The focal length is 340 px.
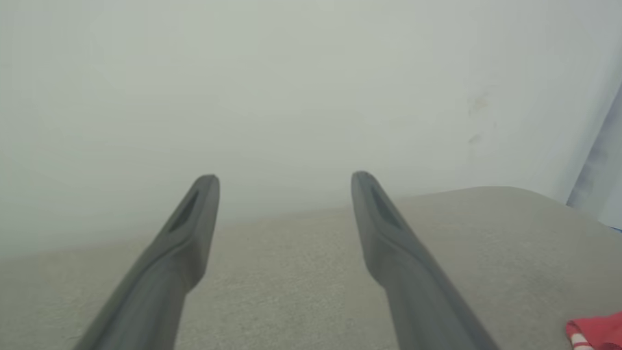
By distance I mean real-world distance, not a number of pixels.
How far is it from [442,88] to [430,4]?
0.552 feet

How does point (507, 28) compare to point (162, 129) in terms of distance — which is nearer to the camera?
point (162, 129)

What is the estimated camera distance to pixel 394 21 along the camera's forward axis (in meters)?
0.578

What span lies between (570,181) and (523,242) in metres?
0.776

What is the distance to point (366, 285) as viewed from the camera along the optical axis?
0.328 meters

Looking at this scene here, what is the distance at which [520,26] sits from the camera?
2.279ft

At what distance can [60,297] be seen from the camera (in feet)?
0.927

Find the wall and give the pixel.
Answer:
[274, 26]

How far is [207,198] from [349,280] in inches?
10.57

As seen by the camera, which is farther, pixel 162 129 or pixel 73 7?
pixel 162 129

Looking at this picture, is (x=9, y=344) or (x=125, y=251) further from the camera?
(x=125, y=251)

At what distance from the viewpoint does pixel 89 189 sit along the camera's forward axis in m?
0.494

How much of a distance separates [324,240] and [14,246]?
47.5 cm

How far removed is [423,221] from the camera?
0.461 metres

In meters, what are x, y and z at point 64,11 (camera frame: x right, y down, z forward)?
(-0.308, -0.204, 0.390)

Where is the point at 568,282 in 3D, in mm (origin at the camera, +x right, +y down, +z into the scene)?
(277, 116, 368)

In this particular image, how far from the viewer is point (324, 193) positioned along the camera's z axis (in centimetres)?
67.6

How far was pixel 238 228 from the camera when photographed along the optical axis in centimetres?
41.2
